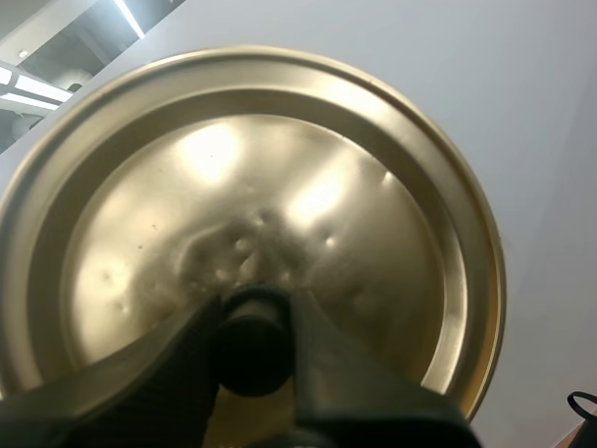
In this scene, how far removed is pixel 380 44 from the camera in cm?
41.0

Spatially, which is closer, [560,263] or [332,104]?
[332,104]

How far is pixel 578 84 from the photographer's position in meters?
0.466

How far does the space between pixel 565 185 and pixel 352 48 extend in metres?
0.333

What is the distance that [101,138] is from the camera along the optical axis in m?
0.153

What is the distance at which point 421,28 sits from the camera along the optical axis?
41.5 centimetres

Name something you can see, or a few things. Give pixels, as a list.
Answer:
- shallow gold metal lid (245, 182)

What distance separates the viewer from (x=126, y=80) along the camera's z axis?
5.92 inches

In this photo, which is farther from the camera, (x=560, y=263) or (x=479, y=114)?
(x=560, y=263)

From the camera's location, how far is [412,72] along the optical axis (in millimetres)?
422

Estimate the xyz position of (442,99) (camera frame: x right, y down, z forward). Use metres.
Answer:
(0.166, -0.143, 0.435)

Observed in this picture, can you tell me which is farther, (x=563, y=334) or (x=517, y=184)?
(x=563, y=334)

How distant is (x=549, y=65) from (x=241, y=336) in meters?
0.520

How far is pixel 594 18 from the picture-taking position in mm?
453

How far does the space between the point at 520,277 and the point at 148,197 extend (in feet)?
1.653

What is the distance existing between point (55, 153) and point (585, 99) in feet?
1.886

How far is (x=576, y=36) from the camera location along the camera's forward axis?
45.3cm

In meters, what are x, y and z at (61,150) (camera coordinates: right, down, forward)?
(-0.094, -0.029, 0.150)
